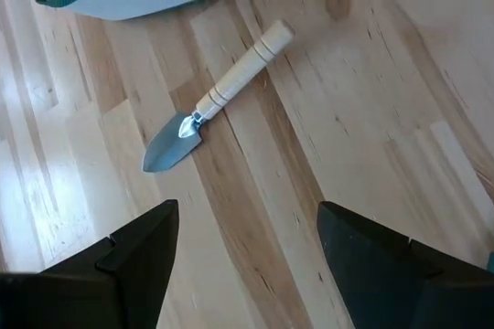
I'm trying to aim at the wooden-handled trowel seen at [214, 96] — tell me the sideways and up/down shift. No need to be exact.
Answer:
left by 2 cm, then up by 3 cm
What's the approach-axis offset to the wooden-handled trowel seen at [214, 96] from the fingertips? No need to be exact.
Answer:
approx. 14 cm
